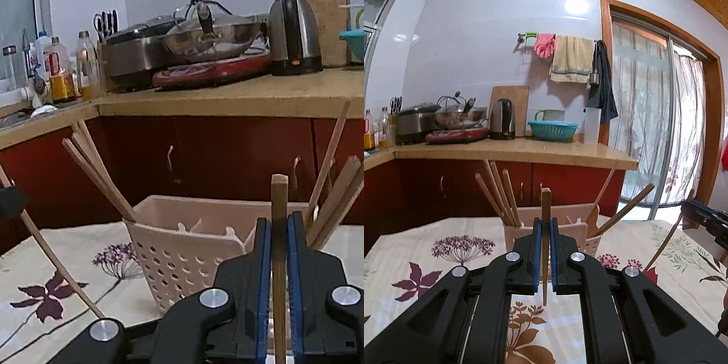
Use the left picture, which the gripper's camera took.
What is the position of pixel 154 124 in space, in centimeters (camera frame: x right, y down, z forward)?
(-7.6, -14.7, 92.7)

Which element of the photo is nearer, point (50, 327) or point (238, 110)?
point (50, 327)

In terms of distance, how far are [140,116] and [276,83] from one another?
383 mm

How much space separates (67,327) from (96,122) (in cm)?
78.1

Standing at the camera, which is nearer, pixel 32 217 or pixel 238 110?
pixel 238 110

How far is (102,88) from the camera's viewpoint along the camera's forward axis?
1273mm

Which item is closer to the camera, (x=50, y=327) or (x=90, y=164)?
(x=90, y=164)

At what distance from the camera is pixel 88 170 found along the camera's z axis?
1.078 ft

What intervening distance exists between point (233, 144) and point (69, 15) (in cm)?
124.3

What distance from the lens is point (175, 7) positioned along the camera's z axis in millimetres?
1464

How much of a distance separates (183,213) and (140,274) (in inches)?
7.21

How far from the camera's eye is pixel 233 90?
78.1 centimetres

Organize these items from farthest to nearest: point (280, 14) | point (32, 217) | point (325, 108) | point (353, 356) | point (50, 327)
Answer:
point (32, 217), point (280, 14), point (325, 108), point (50, 327), point (353, 356)

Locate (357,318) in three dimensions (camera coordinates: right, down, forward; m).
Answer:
(0.034, 0.030, 0.063)

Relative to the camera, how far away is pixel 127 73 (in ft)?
3.89

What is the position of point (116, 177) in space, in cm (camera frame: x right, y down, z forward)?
(-22.2, -1.1, 118.0)

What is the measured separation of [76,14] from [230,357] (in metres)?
1.78

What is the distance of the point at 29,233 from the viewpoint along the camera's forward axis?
0.97 m

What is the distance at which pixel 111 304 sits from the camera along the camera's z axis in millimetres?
462

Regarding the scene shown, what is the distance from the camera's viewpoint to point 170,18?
47.72 inches

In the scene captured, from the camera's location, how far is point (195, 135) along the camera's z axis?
2.718ft

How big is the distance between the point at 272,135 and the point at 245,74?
333 millimetres

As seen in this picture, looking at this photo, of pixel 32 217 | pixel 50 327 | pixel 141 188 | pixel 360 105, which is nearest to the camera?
pixel 50 327
